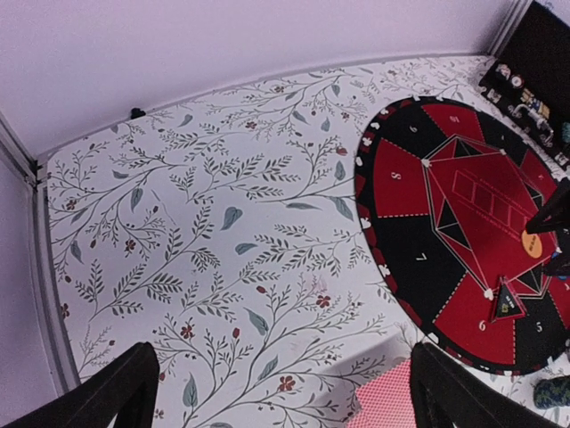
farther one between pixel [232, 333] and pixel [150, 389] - pixel [232, 333]
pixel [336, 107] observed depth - 0.441 m
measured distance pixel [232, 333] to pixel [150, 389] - 0.195 m
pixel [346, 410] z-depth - 0.243 m
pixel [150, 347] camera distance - 0.092 m
